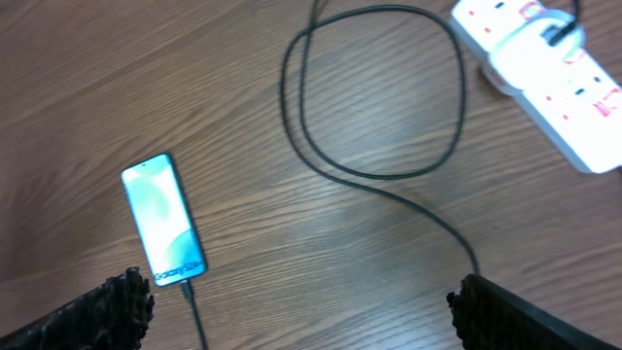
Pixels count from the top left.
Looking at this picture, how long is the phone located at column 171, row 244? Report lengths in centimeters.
About 15.6 cm.
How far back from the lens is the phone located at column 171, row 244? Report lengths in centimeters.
About 38.9 cm.
